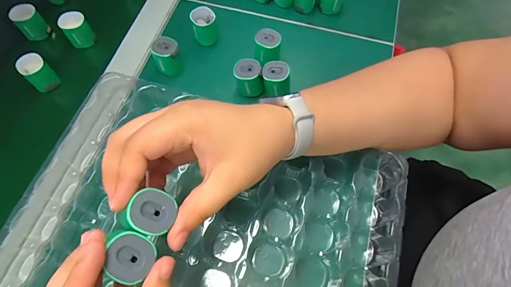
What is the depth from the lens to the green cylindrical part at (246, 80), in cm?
35.7
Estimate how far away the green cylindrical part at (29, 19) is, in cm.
40.6
